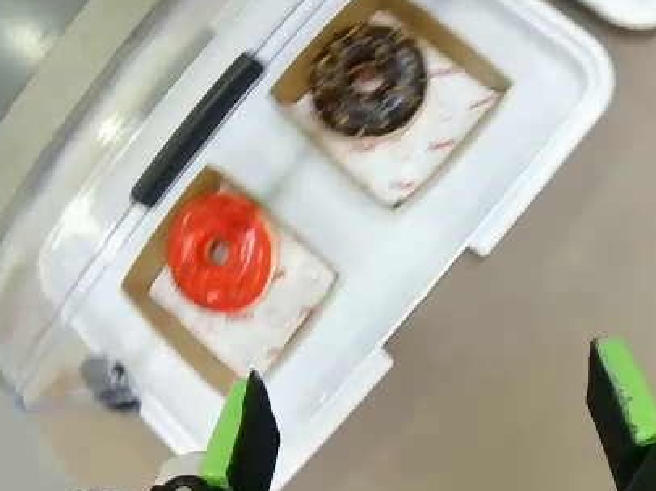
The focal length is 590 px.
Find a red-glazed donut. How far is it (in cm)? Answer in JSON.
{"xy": [218, 244], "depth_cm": 43.5}
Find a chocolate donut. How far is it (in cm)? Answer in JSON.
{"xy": [365, 79], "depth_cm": 44.0}
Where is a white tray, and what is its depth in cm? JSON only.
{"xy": [391, 254], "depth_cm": 44.0}
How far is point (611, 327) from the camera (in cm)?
40.9
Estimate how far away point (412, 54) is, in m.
0.43
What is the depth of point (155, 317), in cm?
44.6
